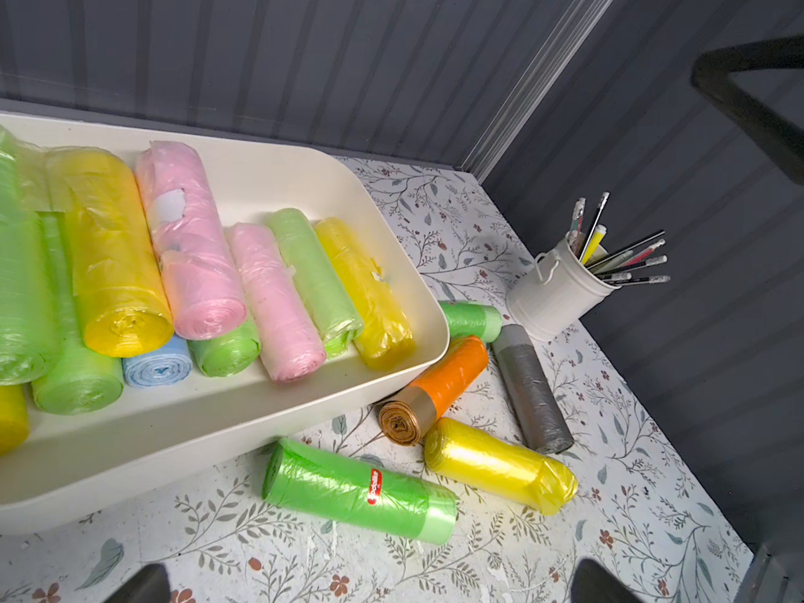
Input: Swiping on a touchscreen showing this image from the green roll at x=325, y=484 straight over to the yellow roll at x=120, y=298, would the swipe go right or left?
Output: left
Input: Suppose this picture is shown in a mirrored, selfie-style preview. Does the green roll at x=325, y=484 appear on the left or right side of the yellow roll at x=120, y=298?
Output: left
